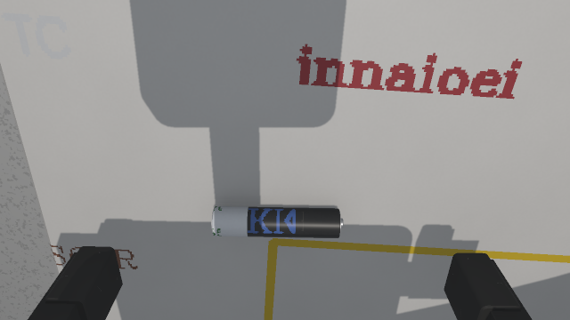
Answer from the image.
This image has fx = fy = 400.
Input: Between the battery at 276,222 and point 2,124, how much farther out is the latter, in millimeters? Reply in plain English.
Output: Measured from the camera, point 2,124 sits behind the battery at 276,222 by 736 mm.
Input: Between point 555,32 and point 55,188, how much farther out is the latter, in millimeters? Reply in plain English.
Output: Measured from the camera, point 55,188 sits behind point 555,32 by 28 mm.
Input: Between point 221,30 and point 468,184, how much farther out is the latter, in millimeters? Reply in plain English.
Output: Measured from the camera, point 468,184 sits behind point 221,30 by 24 mm.
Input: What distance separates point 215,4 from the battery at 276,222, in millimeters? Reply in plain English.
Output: The straight-line distance between point 215,4 and the battery at 276,222 is 71 mm.
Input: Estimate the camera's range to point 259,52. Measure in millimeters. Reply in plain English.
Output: In camera coordinates, point 259,52 has a depth of 119 mm.
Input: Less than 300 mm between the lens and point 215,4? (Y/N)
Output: Y.
